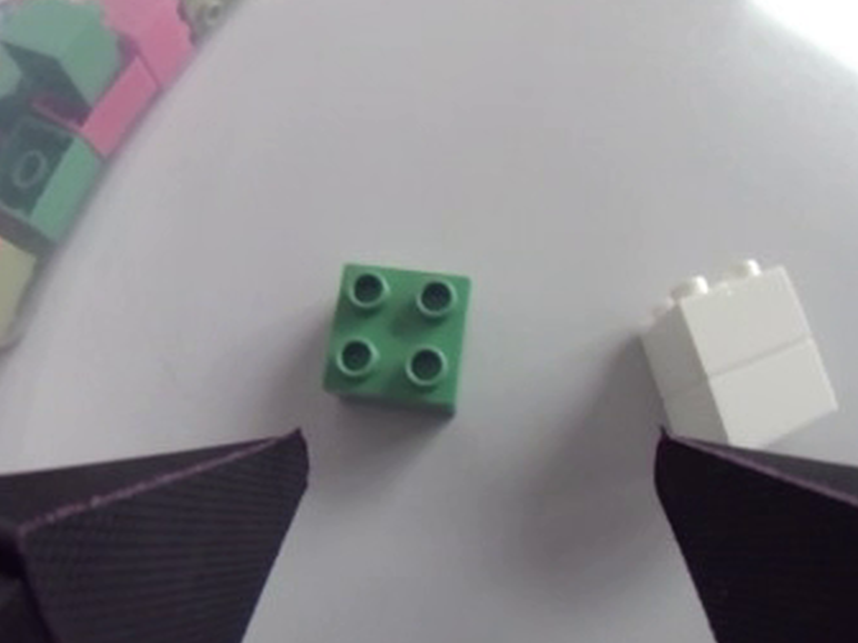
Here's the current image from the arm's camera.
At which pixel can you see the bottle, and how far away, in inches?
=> I don't see a bottle.
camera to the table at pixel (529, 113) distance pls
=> around 6.9 inches
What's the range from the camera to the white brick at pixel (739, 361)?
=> around 4.7 inches
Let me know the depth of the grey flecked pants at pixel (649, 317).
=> I don't see any grey flecked pants in this image.
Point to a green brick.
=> (397, 340)
